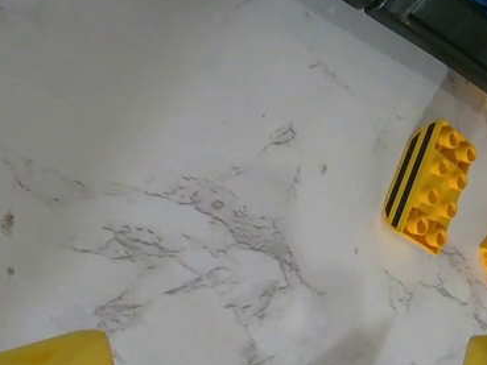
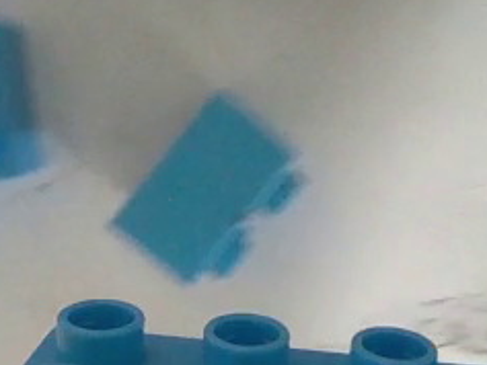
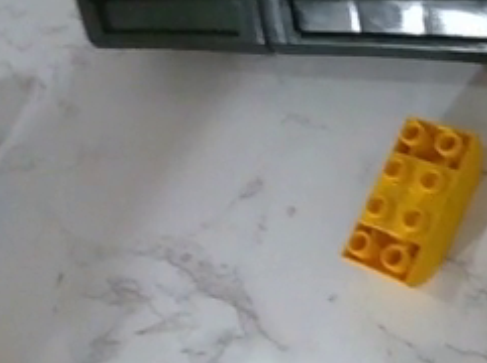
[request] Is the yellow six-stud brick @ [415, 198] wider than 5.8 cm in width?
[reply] No.
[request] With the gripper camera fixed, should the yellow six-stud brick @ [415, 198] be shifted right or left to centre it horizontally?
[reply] Left.
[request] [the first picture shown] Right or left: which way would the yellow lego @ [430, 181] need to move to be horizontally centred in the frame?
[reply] Left.
